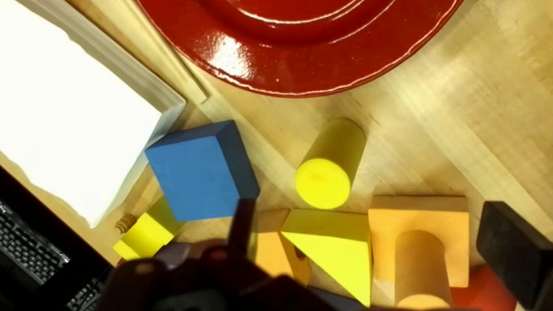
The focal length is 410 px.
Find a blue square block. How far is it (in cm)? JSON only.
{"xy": [197, 157], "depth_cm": 33.4}
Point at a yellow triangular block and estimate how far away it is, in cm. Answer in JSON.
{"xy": [330, 234], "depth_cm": 33.6}
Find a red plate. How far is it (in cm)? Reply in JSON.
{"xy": [295, 32], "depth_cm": 29.5}
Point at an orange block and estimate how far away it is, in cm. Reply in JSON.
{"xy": [278, 259], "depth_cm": 35.9}
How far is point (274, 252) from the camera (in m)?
0.36
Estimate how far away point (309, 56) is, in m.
0.29
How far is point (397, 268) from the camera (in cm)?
30.3
